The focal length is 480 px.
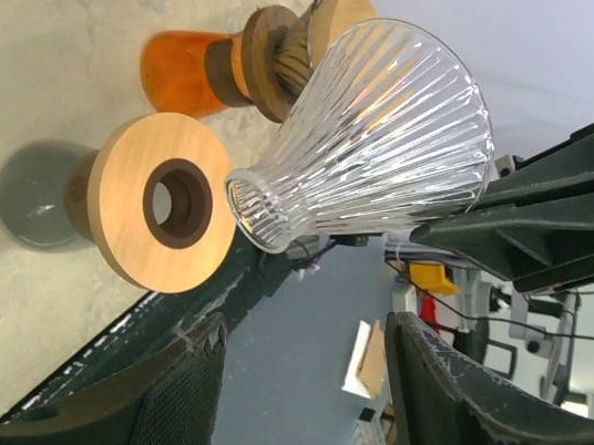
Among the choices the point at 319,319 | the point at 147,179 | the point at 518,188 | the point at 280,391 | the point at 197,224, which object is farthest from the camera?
the point at 319,319

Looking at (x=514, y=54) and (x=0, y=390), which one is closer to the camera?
(x=0, y=390)

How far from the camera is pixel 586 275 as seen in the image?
0.706 feet

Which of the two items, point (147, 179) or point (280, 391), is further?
point (280, 391)

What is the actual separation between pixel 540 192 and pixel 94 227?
9.42 inches

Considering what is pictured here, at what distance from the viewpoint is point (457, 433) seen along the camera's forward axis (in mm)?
75

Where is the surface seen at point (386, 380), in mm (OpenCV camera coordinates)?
(191, 336, 988)

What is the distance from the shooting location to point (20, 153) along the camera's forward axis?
15.15 inches

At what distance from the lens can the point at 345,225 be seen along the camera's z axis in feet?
0.60

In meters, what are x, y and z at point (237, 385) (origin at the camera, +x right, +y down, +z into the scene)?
(-0.073, 0.204, 0.595)

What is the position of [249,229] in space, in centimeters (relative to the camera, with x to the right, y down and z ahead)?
(-1.6, 0.3, 16.7)

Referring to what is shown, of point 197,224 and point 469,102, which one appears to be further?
point 197,224

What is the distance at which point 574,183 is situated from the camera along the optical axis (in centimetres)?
19.4

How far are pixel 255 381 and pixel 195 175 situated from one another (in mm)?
375

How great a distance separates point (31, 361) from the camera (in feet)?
1.30

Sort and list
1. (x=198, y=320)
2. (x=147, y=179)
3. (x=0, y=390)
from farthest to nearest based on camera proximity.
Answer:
(x=198, y=320) > (x=0, y=390) > (x=147, y=179)

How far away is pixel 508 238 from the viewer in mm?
208

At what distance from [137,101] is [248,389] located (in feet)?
1.22

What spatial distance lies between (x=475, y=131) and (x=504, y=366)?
266.4 cm

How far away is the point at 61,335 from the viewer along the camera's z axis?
1.363 feet

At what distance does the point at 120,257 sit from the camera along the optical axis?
0.29 m

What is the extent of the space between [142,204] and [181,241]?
0.04m

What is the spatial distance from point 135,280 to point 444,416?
25.1cm
